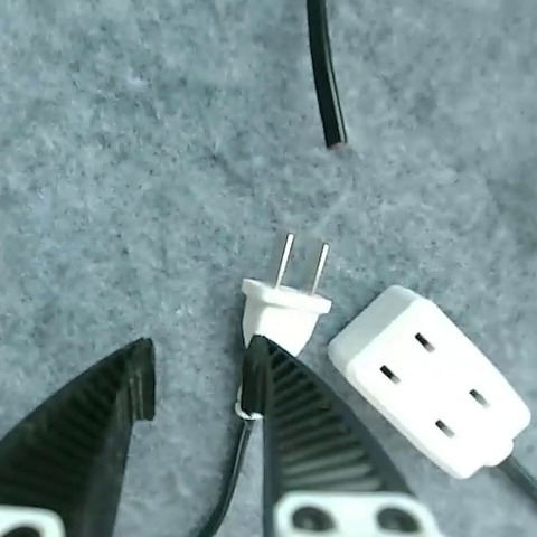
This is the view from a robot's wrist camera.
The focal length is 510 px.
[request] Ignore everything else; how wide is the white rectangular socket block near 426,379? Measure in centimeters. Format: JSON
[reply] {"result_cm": 3.1}
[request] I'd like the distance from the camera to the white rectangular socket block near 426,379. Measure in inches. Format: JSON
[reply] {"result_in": 5.5}
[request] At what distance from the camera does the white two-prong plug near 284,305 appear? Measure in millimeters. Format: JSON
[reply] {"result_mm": 147}
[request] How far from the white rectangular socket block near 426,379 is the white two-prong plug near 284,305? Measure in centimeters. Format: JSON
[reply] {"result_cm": 4.3}
